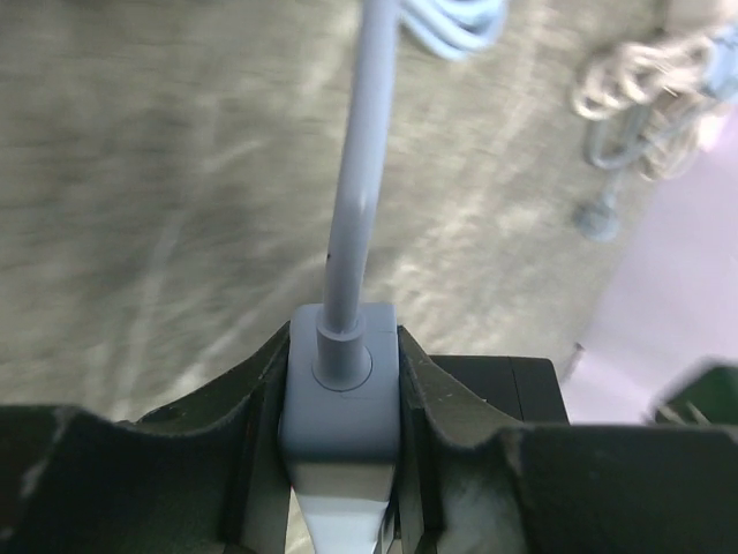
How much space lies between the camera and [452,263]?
0.318 meters

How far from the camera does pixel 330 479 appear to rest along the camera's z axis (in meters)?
0.109

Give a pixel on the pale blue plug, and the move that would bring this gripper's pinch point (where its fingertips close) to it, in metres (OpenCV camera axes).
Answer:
(343, 398), offset (0.000, 0.010, -0.045)

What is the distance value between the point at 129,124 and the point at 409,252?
17.2 centimetres

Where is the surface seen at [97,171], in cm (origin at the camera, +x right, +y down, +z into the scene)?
(-8.0, -3.2, 13.3)

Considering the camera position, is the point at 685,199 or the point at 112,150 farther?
the point at 685,199

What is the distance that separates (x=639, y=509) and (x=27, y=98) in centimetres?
14.8

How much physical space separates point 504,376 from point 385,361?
0.211 ft

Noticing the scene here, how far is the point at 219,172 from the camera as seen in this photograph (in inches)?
6.34

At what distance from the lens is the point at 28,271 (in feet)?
0.434

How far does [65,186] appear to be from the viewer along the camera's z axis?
0.423 ft

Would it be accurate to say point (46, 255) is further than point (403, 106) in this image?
No

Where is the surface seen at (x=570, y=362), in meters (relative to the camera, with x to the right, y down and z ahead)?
(0.375, 0.153, 0.830)

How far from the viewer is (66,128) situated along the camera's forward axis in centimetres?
12.3

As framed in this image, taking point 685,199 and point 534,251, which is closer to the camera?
point 534,251

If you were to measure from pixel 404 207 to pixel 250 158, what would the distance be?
4.04 inches

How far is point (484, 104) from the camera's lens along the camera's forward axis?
256 mm

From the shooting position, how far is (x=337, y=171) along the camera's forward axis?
20.0 centimetres
